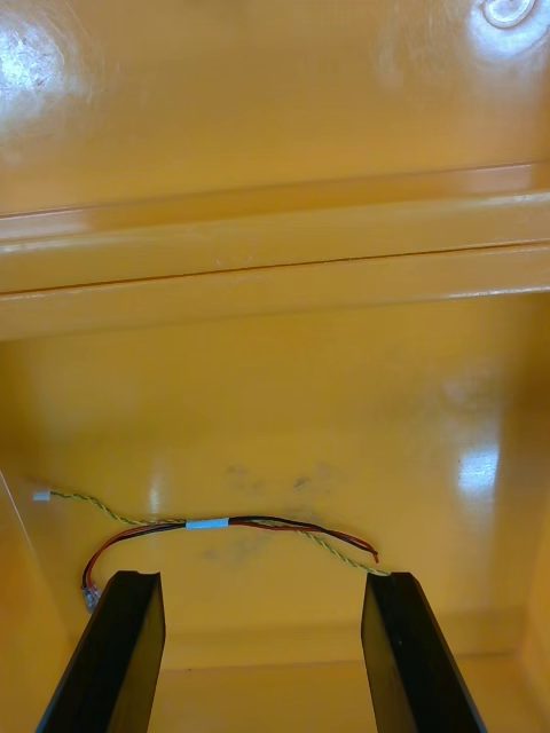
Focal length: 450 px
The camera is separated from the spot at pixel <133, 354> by 21 cm.
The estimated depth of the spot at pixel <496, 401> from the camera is 23 cm.
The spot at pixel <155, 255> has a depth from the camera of 13 cm.
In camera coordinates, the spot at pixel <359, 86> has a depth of 17 cm.
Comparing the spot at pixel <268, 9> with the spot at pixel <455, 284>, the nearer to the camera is the spot at pixel <455, 284>.
